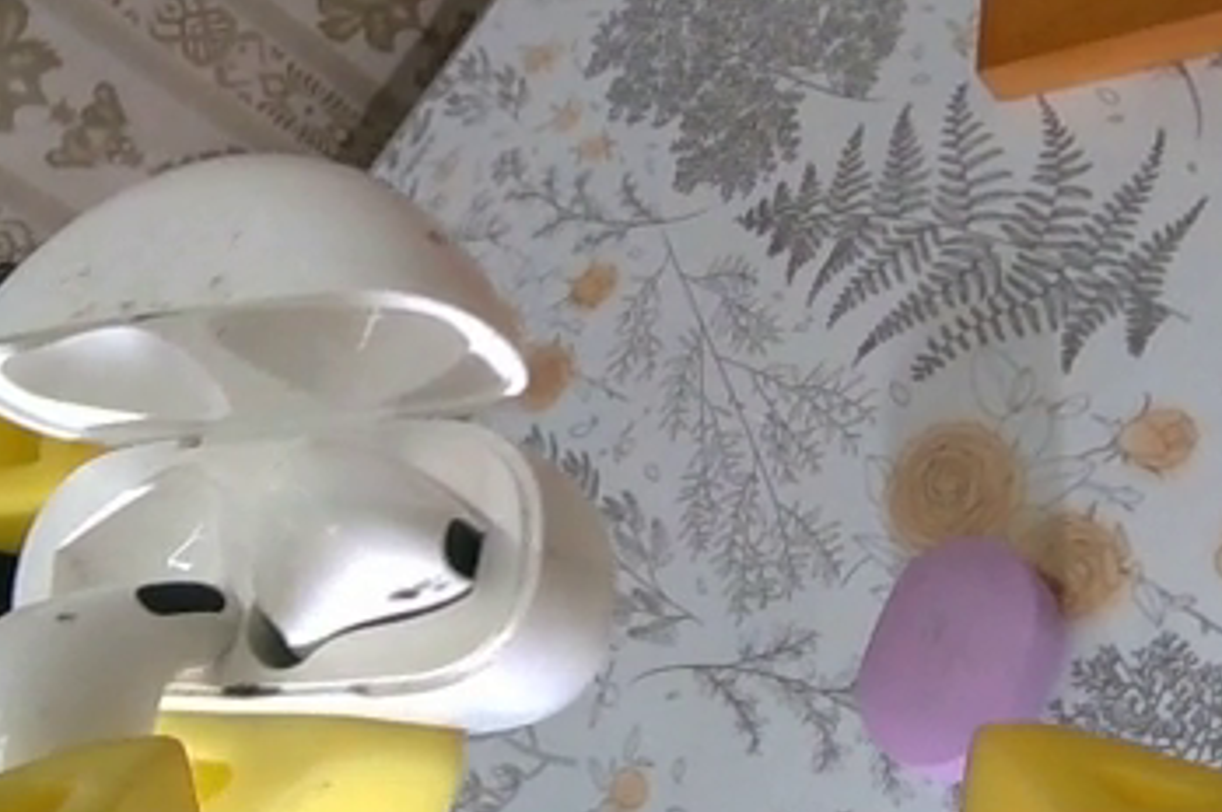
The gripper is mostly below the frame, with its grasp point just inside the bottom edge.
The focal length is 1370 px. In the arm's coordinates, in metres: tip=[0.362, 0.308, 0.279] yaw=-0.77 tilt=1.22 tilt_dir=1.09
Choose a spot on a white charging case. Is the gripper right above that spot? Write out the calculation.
White charging case: at (561, 610)
Where the gripper would land: below the picture
Offset right in the picture ≈ 0.001 m
Offset up in the picture ≈ 0.013 m
Picture right, in the arm's axes = (cos(yaw), sin(yaw)) = (cos(-0.77), sin(-0.77)) = (0.718, -0.696)
Picture up, in the arm's axes = (-sin(yaw), cos(yaw)) = (0.696, 0.718)
Move = offset right * picture right + offset up * picture up = 0.001 * (0.718, -0.696) + 0.013 * (0.696, 0.718) = (0.010, 0.009) m
Target = tip + move = (0.362, 0.308) + (0.010, 0.009) = (0.372, 0.317) m
Length of the move = sqrt(0.010^2 + 0.009^2) = 0.013 m
Lined up (within 0.02 m)? 0.013 < 0.02, so yes
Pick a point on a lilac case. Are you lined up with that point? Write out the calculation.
Lilac case: at (964, 656)
Where the gripper would land: below the picture
Offset right in the picture ≈ -0.058 m
Offset up in the picture ≈ 0.106 m
Picture right, in the arm's axes = (cos(yaw), sin(yaw)) = (cos(-0.77), sin(-0.77)) = (0.718, -0.696)
Picture up, in the arm's axes = (-sin(yaw), cos(yaw)) = (0.696, 0.718)
Move = offset right * picture right + offset up * picture up = -0.058 * (0.718, -0.696) + 0.106 * (0.696, 0.718) = (0.032, 0.116) m
Target = tip + move = (0.362, 0.308) + (0.032, 0.116) = (0.394, 0.424) m
Length of the move = sqrt(0.032^2 + 0.116^2) = 0.120 m
Lined up (within 0.02 m)? 0.120 >= 0.02, so no
